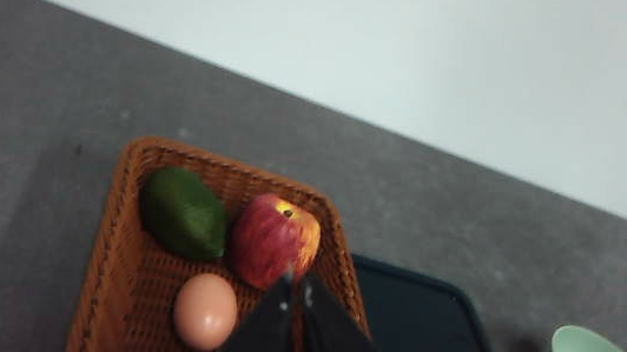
**Question:** Before I do anything, I need to know how wide the apple seen at (x=276, y=234) is.
**Answer:** 2.7 inches

**Question:** how long is the thing, the green fruit seen at (x=184, y=216)
**Answer:** 3.2 inches

**Question:** Could you tell me whether the green fruit seen at (x=184, y=216) would fit into a gap 3.4 inches wide? Reply YES or NO.
**Answer:** YES

